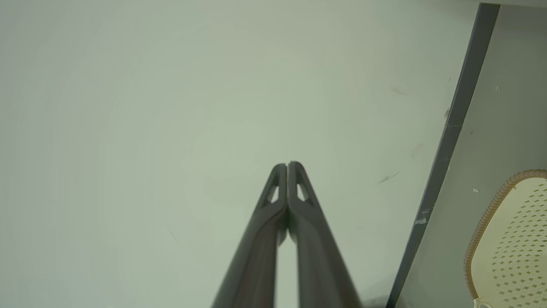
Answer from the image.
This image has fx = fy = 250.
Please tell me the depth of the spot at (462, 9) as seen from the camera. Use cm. It's about 46.8 centimetres away.
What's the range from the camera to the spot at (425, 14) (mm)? Its depth is about 469 millimetres.
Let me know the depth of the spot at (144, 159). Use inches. I'd estimate 23.2 inches.
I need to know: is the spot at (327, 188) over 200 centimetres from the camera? No
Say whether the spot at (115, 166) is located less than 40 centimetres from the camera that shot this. No
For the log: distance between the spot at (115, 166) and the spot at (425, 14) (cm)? It comes to 73.4 centimetres.
